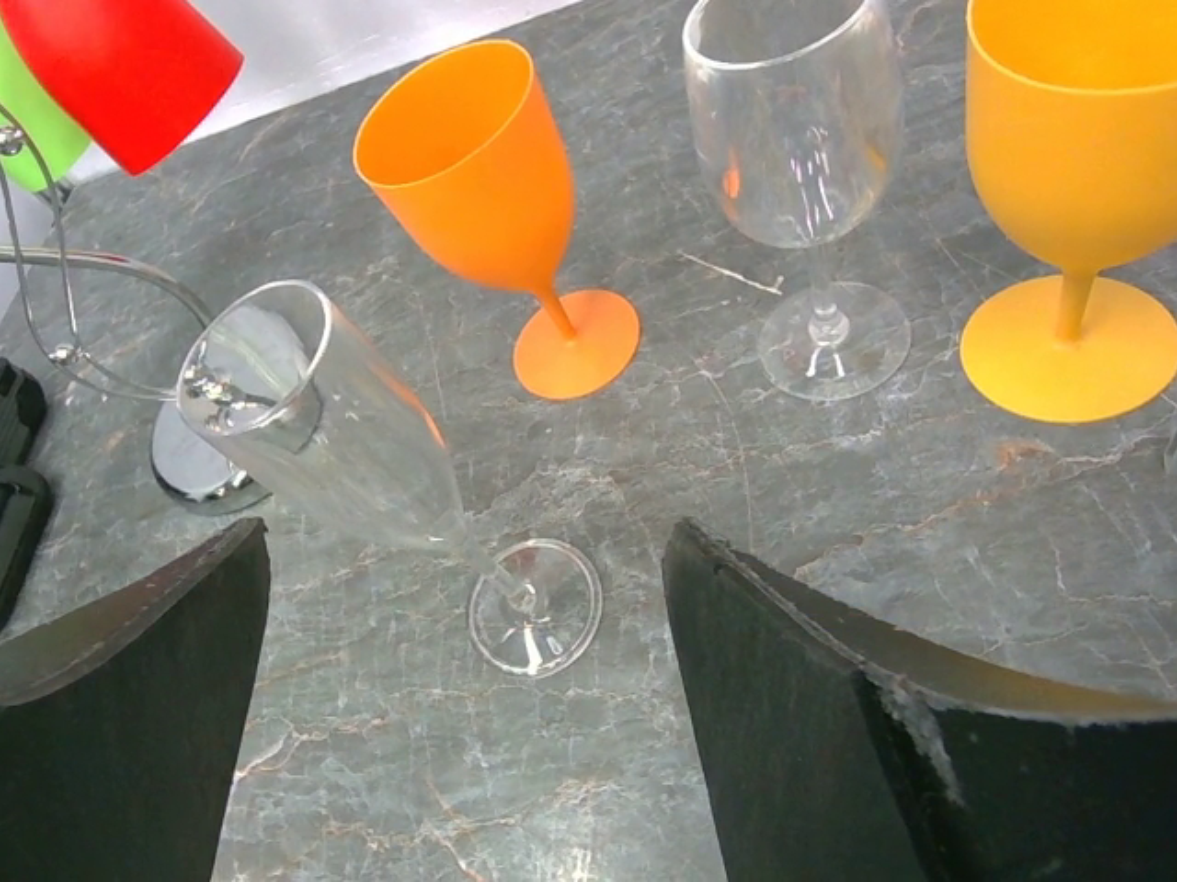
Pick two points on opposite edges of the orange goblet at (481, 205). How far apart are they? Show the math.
True size ~ 18.2 cm
Edge pixels: (423, 63), (561, 399)
Size in pixels = sqrt((561 - 423)**2 + (399 - 63)**2) = 363 px
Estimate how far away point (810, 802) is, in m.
0.085
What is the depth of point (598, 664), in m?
0.351
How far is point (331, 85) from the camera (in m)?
0.742
